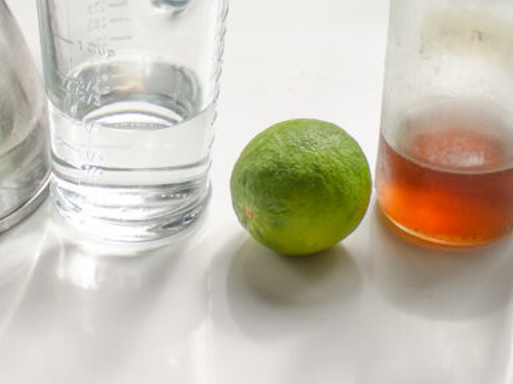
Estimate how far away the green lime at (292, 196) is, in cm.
74.2
